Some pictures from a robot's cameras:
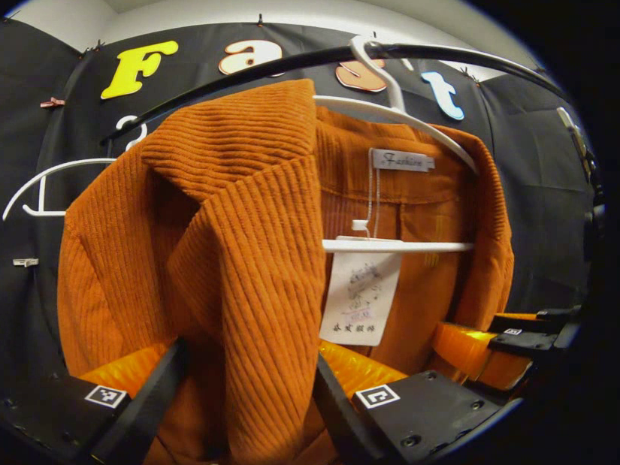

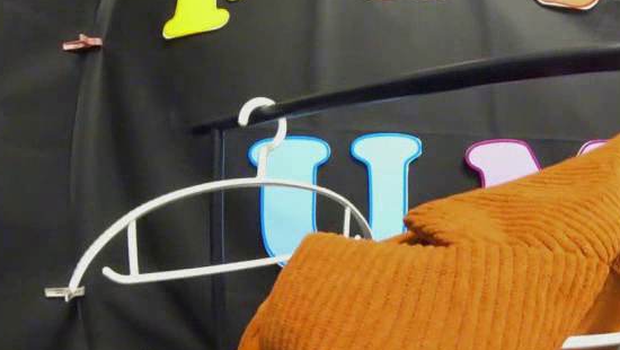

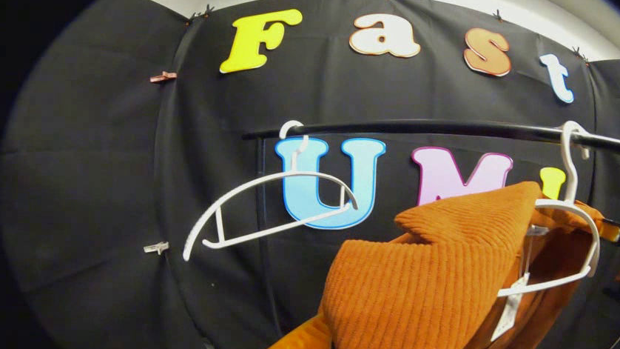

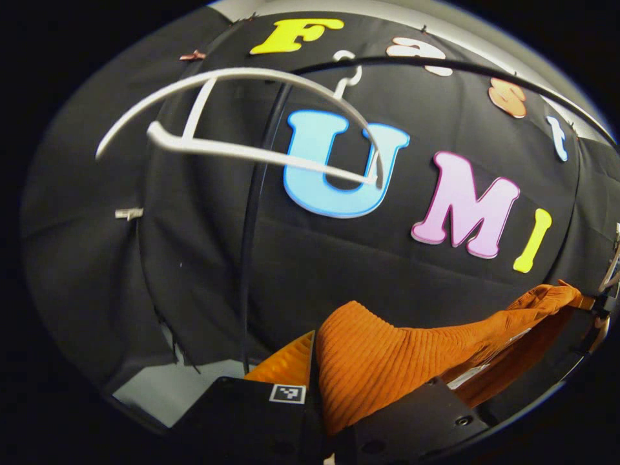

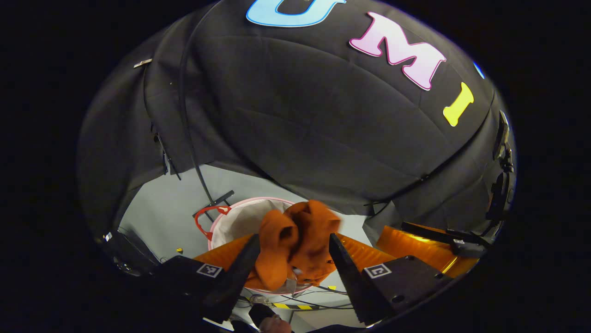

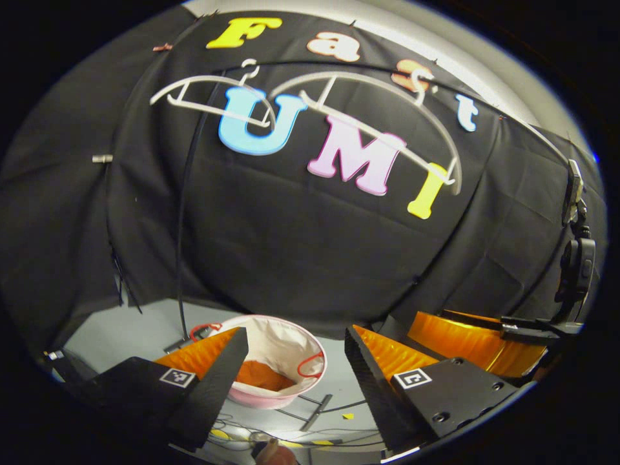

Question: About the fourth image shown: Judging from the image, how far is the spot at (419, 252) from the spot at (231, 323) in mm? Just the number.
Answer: 780

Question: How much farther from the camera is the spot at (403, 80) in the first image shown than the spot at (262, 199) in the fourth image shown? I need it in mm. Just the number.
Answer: 112

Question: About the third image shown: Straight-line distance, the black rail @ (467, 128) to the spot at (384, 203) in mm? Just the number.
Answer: 499

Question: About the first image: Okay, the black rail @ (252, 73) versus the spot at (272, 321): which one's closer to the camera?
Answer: spot at (272, 321)

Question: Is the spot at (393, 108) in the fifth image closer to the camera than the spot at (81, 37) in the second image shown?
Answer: Yes.

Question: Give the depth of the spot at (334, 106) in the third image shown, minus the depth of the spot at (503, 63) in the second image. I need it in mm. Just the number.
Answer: 514

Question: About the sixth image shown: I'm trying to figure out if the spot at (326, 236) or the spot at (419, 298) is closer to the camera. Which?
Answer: spot at (326, 236)

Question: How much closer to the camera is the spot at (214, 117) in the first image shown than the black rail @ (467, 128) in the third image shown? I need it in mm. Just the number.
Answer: 121

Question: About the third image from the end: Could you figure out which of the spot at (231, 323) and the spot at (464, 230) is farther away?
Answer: spot at (231, 323)

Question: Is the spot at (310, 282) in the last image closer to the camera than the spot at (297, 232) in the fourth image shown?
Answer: No.

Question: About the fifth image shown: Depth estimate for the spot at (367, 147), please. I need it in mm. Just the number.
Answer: 590

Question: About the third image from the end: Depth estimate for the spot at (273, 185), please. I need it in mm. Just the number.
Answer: 553

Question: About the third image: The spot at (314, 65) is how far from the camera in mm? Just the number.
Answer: 708

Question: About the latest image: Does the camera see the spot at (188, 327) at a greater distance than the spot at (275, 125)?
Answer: Yes.

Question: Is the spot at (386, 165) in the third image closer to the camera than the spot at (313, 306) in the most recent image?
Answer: Yes.

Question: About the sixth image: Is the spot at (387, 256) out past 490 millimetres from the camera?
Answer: Yes.

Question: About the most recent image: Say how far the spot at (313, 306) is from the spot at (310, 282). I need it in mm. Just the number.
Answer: 214

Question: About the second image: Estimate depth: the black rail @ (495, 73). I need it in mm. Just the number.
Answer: 193

